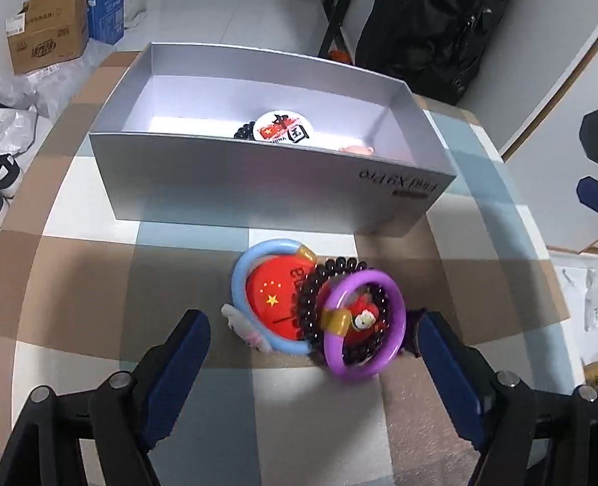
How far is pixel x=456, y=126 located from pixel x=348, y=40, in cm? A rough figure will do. Around 112 centimetres.
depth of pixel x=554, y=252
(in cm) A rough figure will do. I'd estimate 77 centimetres.
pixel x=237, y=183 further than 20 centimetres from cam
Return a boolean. False
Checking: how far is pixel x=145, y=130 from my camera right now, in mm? Roughly 184 millimetres.
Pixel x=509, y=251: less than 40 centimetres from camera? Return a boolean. True
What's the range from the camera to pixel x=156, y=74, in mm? Maybe 169 millimetres.
